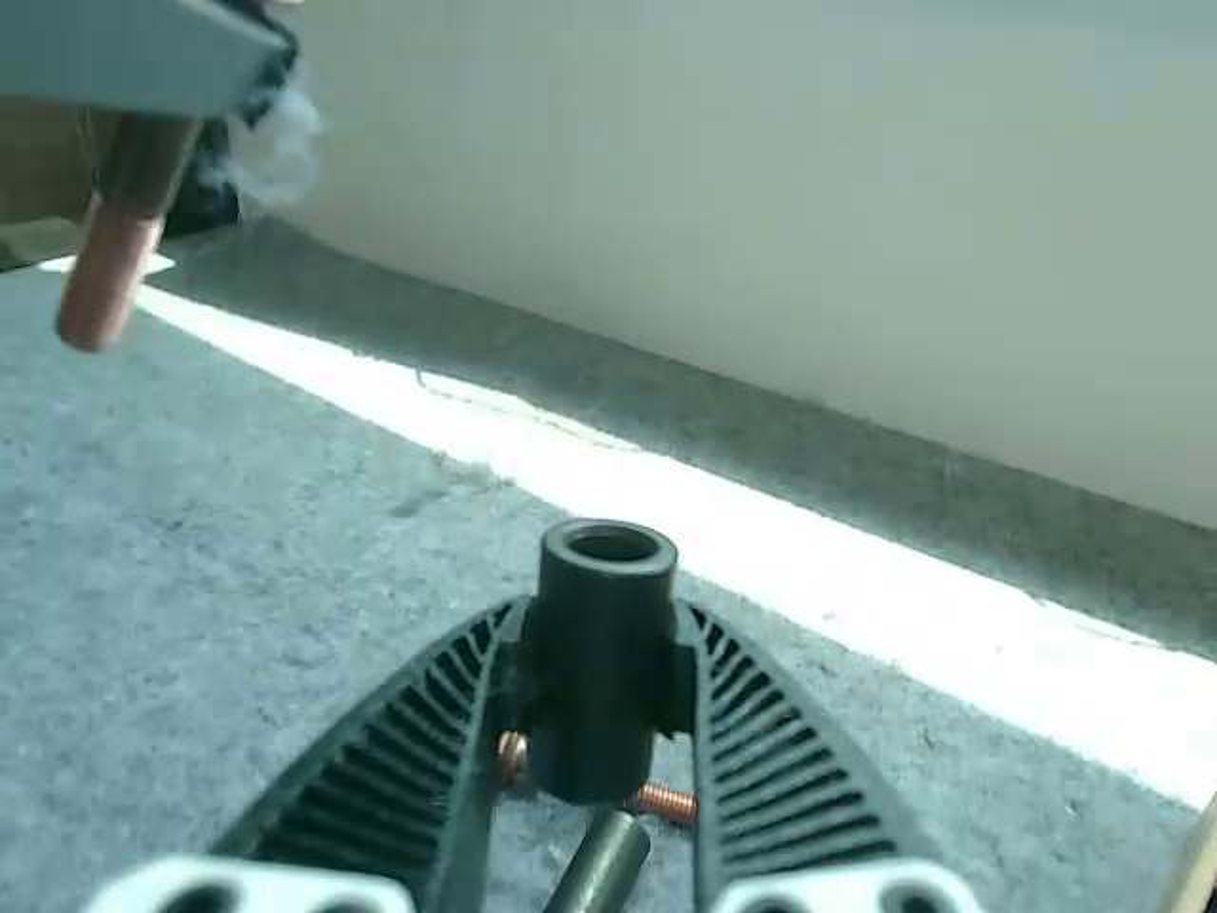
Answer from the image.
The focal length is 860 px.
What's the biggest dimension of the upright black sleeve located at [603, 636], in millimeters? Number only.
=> 38
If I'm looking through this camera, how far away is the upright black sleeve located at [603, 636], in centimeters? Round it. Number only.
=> 11
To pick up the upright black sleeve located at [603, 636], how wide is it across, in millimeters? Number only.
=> 20
